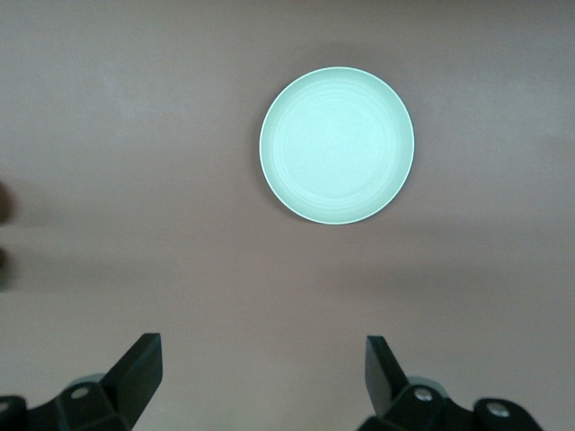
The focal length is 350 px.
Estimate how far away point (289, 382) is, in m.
0.602
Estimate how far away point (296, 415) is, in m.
0.614
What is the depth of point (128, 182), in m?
0.539
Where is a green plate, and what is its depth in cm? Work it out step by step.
Position in the image: (336, 138)
Edges: (336, 67), (336, 224)
Span in pixels = 224 − 67 = 157 px
True span ≈ 22.7 cm
Distance = focal length × true span / span in pixels = 350 × 22.7 / 157 = 50.6 cm
